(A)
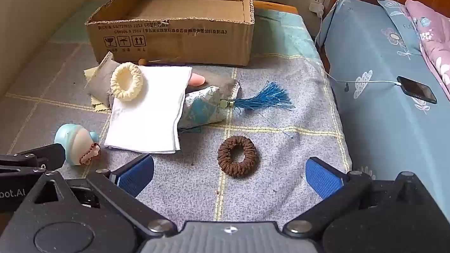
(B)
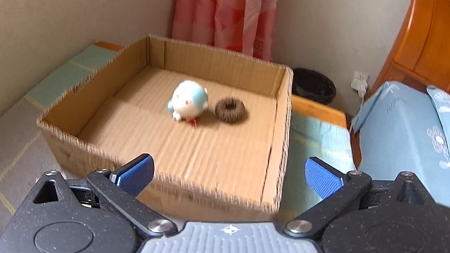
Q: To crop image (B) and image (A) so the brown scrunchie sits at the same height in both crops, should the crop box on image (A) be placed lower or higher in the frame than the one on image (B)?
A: lower
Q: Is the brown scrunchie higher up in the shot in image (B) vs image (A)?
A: yes
